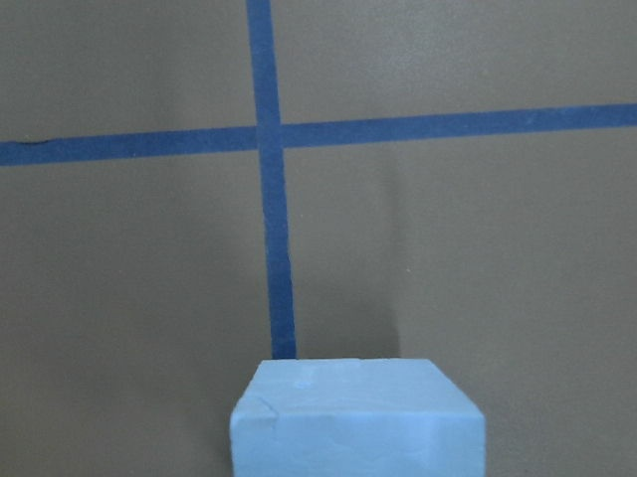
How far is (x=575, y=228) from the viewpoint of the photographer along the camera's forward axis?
0.192 meters

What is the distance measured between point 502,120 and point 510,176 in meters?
0.023

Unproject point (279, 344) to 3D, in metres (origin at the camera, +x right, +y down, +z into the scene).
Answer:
(-0.016, 0.042, 0.187)

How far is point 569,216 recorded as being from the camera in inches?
7.56

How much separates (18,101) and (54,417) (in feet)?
0.421

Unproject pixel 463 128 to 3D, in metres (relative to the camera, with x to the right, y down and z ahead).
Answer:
(0.060, -0.046, 0.192)

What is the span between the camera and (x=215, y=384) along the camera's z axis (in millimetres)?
186

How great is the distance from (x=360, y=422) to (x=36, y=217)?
0.506 ft

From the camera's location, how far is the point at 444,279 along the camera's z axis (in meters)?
0.190

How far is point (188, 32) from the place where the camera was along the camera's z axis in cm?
18.9

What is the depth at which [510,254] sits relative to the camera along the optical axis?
19.1cm

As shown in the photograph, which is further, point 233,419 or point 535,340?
point 535,340

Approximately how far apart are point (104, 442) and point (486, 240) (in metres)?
0.174

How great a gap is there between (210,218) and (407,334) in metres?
0.093

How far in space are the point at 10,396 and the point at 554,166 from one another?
0.788 ft

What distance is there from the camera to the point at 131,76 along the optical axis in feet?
0.617

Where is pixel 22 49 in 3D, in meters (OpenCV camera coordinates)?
(-0.121, -0.078, 0.187)

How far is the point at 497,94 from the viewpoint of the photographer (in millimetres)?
192

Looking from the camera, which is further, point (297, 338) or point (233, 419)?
point (297, 338)

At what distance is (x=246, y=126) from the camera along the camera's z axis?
189mm

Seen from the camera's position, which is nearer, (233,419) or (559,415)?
(233,419)
